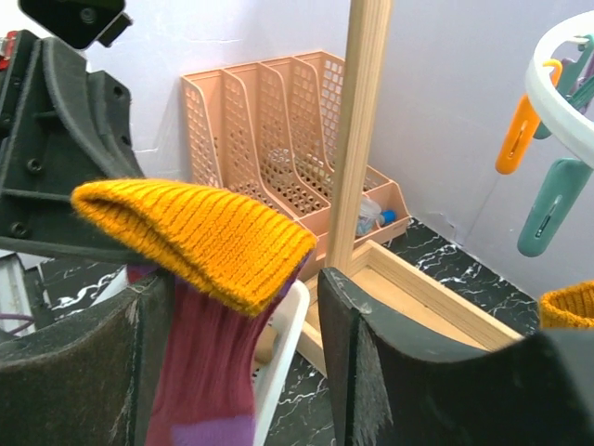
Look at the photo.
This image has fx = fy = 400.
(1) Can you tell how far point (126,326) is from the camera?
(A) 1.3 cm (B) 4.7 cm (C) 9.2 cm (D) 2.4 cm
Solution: C
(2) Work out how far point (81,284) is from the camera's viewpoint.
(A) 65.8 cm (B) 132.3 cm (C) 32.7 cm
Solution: A
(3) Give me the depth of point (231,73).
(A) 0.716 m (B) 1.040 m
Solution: A
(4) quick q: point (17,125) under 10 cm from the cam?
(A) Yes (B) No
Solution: B
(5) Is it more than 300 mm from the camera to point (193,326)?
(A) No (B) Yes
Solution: A
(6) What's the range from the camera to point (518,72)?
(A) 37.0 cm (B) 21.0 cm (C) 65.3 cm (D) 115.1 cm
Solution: C
